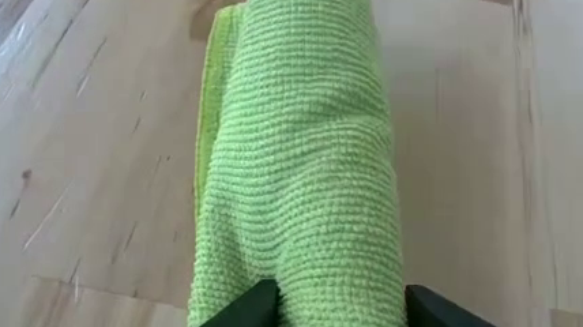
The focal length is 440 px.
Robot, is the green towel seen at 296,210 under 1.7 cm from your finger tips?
no
